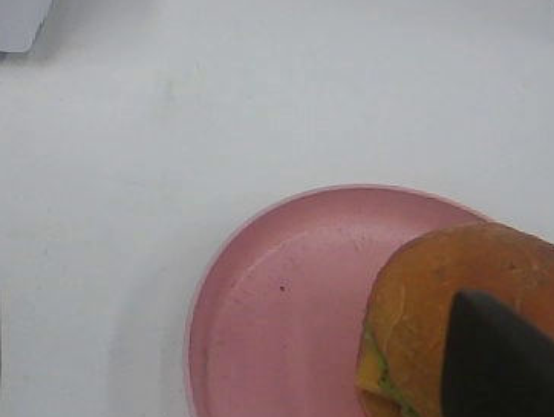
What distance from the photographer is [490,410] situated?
0.110 m

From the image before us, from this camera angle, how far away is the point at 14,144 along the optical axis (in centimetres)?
47.1

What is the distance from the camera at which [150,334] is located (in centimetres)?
39.3

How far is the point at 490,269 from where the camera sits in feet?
1.024

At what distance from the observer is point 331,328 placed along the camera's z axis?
39.1 cm

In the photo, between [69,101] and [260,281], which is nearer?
[260,281]

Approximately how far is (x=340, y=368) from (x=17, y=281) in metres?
0.175

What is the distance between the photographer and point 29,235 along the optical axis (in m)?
0.427

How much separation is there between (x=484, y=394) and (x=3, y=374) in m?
0.312

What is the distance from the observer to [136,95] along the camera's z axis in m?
0.506

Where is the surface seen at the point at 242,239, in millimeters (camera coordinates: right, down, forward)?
(-18, 16, 401)

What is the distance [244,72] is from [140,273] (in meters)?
0.180

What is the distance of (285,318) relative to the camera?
0.392 metres

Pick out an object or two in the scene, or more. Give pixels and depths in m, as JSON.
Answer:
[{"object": "burger", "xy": [504, 272], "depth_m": 0.310}, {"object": "white desk", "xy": [247, 60], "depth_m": 0.538}, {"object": "pink plate", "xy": [270, 359], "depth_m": 0.377}]

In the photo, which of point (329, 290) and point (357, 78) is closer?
point (329, 290)

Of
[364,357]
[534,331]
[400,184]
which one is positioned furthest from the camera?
[400,184]

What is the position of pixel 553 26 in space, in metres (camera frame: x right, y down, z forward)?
(0.208, -0.138, 0.585)

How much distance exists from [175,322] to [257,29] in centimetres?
25.4
